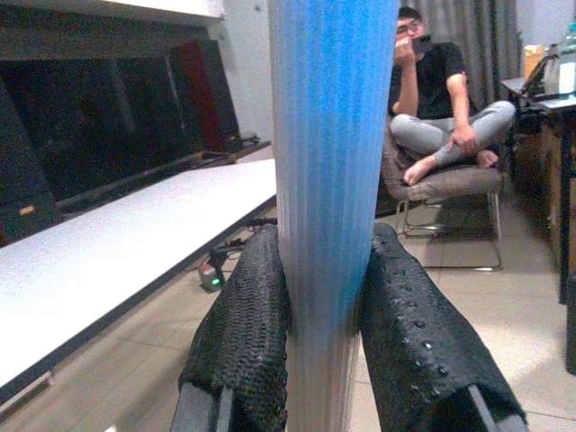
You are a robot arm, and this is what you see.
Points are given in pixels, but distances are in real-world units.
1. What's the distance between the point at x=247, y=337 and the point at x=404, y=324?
Approx. 1.1 inches.
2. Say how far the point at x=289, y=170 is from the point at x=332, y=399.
Approx. 2.6 inches.
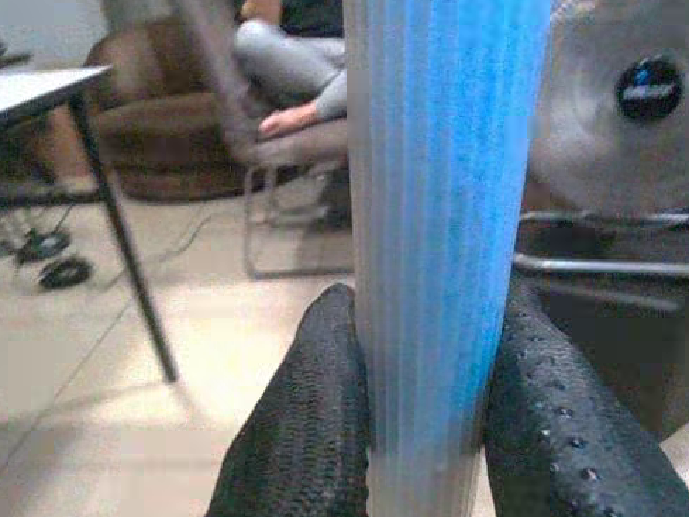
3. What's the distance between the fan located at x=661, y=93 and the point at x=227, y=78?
Approx. 40.7 inches.
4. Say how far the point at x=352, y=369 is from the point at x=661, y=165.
Approx. 40.9 inches.
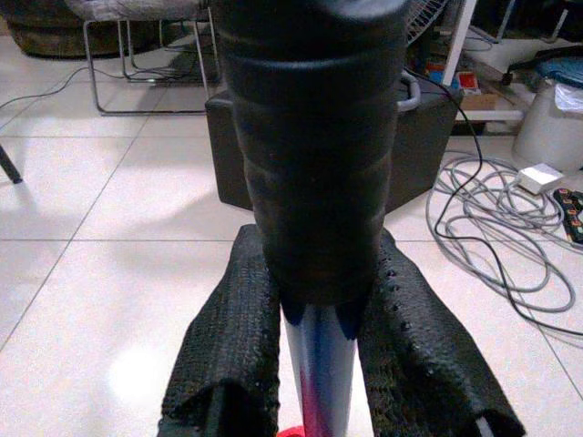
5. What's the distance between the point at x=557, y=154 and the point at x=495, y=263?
Approx. 20.7 inches.
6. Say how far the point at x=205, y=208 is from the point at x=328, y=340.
Approx. 40.3 inches.
